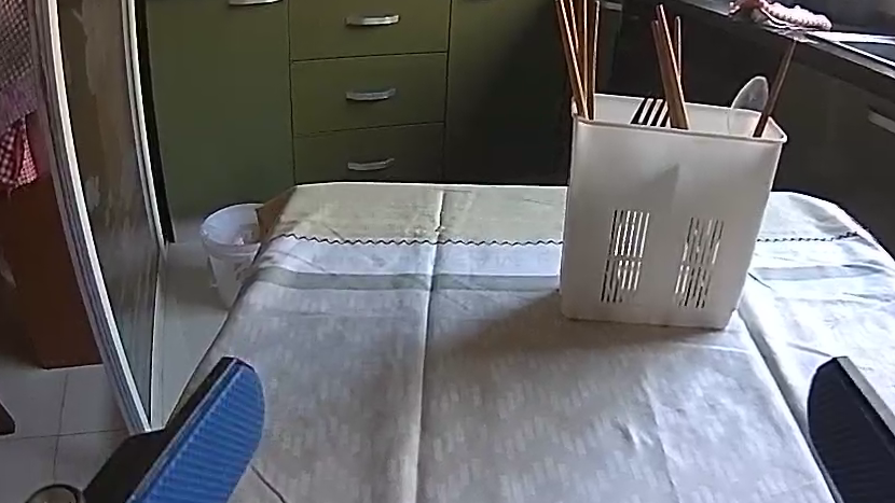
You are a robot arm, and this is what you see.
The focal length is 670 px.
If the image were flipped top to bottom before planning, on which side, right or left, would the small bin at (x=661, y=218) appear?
right
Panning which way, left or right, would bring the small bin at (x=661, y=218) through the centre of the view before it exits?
right
